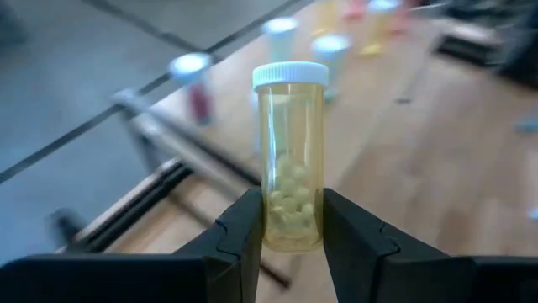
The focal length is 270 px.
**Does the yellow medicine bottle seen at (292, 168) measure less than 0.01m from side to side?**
No.

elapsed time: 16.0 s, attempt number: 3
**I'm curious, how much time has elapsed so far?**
So far, 16.0 seconds have elapsed.

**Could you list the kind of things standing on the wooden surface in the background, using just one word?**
Bottles

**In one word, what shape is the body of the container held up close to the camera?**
Cylindrical

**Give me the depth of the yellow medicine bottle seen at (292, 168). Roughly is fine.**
0.09m.

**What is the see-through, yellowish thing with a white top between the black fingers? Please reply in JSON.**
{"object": "pill bottle"}

